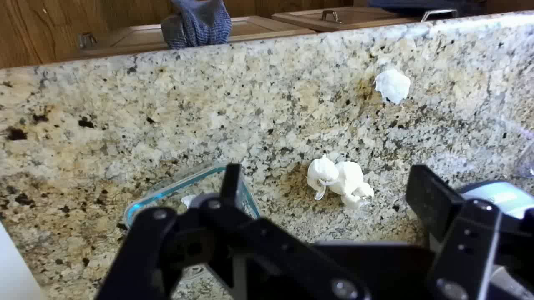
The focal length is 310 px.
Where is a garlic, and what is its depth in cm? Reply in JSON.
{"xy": [323, 173], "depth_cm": 47.1}
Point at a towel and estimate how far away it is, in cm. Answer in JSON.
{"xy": [199, 27], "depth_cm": 46.7}
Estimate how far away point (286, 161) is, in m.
0.49
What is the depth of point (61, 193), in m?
0.42
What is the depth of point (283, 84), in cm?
43.3
